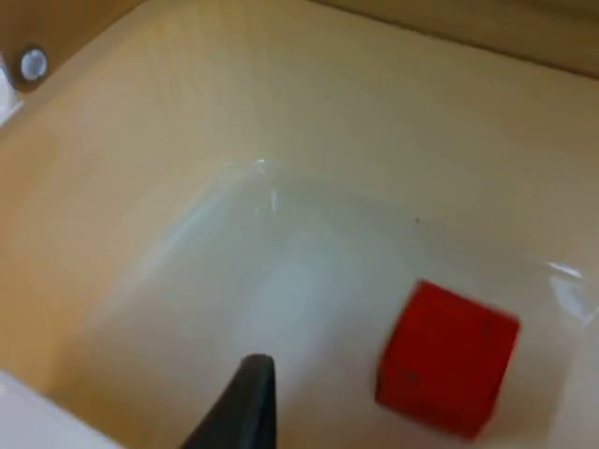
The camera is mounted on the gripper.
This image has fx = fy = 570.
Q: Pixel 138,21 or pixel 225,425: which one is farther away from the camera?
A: pixel 138,21
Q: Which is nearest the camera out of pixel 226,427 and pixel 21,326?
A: pixel 226,427
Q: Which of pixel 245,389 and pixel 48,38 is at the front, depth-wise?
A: pixel 245,389
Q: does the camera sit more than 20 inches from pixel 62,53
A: no
